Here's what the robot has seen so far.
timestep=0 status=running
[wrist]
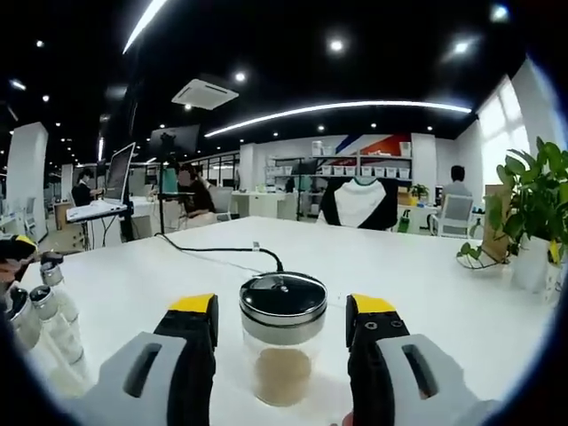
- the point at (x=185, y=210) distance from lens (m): 1.98
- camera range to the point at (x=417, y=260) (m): 0.41
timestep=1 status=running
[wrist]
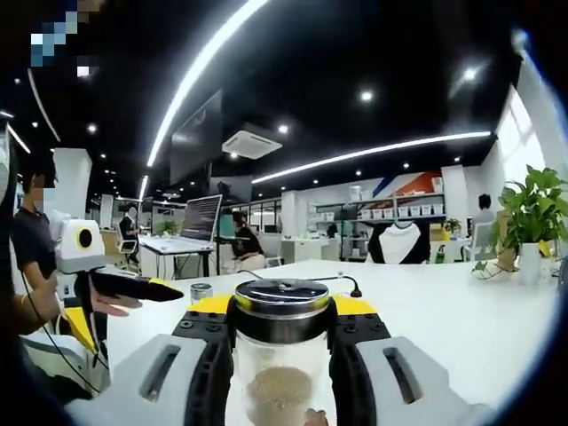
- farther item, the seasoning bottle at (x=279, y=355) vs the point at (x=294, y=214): point at (x=294, y=214)
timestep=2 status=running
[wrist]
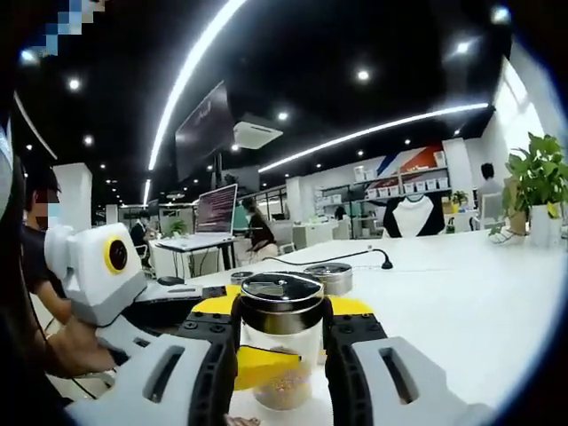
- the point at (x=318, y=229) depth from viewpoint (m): 3.64
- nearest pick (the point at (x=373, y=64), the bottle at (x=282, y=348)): bottle at (x=282, y=348)
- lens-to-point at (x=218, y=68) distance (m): 1.73
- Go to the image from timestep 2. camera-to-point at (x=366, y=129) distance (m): 3.42
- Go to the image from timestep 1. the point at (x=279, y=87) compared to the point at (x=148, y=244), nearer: point at (x=148, y=244)
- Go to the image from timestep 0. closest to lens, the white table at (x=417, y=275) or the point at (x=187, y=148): white table at (x=417, y=275)
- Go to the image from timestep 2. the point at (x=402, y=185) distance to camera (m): 4.13
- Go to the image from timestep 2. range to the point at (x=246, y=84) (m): 2.17
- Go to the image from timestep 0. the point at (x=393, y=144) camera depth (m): 4.01
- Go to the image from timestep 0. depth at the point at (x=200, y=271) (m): 0.37
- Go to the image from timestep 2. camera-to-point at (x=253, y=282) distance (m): 0.12
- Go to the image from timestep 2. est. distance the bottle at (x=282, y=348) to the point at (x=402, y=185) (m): 5.17
